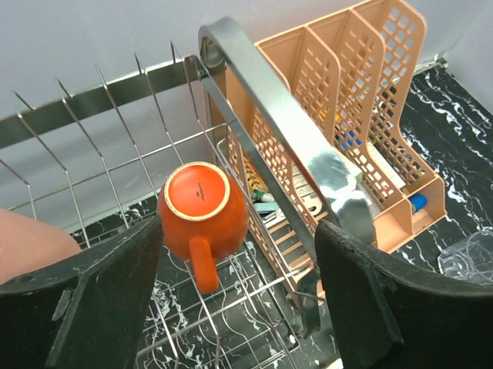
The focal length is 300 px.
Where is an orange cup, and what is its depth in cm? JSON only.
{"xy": [202, 211], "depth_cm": 17.6}
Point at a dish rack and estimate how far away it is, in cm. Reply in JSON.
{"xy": [242, 322], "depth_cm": 50.3}
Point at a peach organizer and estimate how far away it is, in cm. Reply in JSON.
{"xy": [347, 63], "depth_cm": 48.7}
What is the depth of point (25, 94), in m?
0.34
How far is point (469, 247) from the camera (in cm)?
56.7
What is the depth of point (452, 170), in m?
0.64
